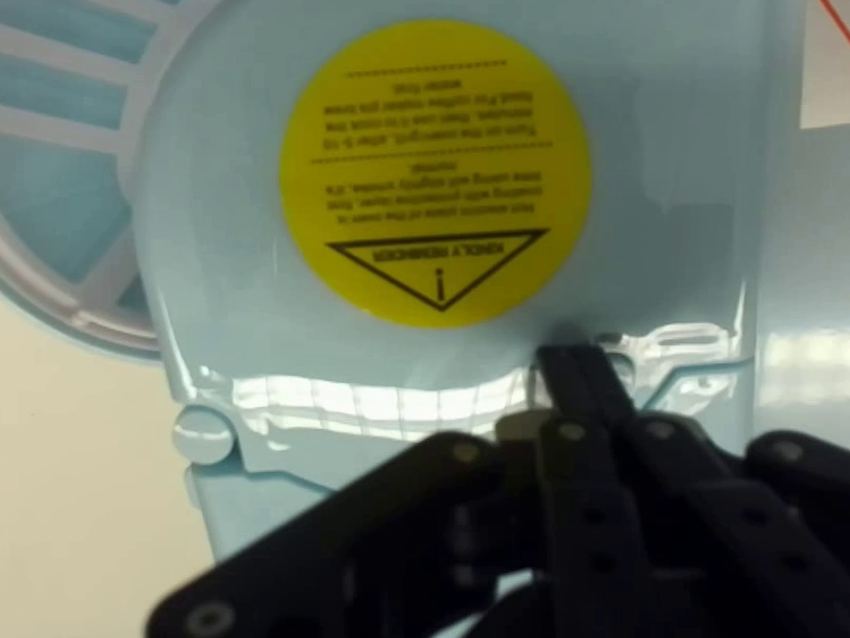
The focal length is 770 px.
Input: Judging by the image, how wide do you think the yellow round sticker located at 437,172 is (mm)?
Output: It's about 68 mm across.
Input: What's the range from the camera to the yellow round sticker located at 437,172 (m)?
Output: Depth: 0.168 m.
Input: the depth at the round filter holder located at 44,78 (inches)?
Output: It's roughly 7.5 in from the lens.
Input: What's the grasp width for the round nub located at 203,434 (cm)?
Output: Roughly 1.6 cm.
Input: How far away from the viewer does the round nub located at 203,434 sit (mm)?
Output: The round nub located at 203,434 sits about 197 mm away.
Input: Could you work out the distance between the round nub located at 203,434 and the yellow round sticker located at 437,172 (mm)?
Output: Close to 91 mm.
